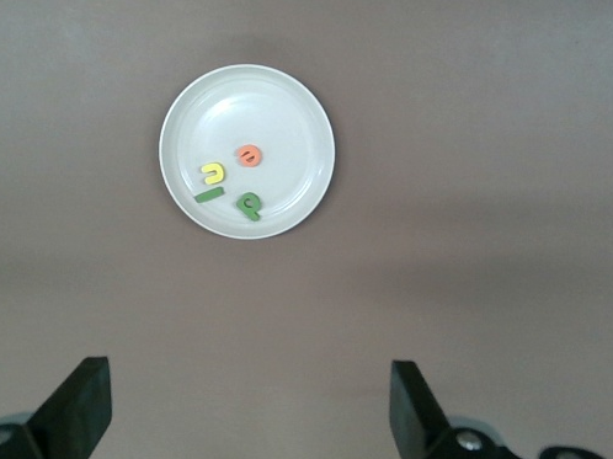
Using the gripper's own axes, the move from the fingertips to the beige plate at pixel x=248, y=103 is 2.9cm left, 12.2cm up and 40.1cm forward.
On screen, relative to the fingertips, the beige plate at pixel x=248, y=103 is higher.
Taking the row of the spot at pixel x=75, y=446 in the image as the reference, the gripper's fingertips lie above it.
